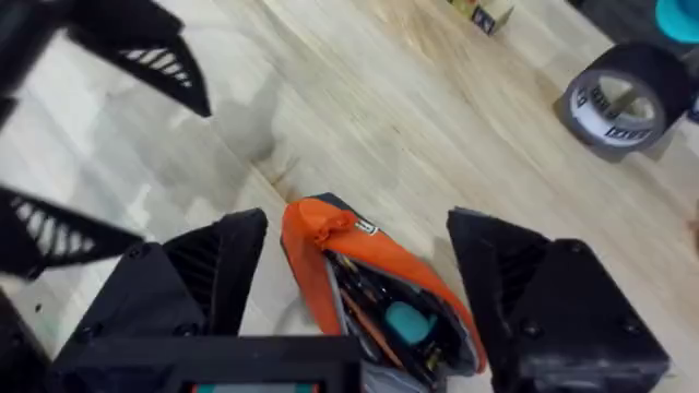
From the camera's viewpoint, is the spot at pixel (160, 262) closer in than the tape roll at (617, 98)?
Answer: Yes.
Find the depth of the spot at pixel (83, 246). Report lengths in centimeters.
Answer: 24.4 cm, roughly.
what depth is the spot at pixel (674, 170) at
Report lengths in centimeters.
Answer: I'd say 43.2 cm.
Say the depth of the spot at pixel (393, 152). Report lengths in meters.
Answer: Depth: 0.446 m.
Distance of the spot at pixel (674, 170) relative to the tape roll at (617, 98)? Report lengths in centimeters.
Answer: Just about 10.0 cm.
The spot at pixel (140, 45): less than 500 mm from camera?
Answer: Yes.
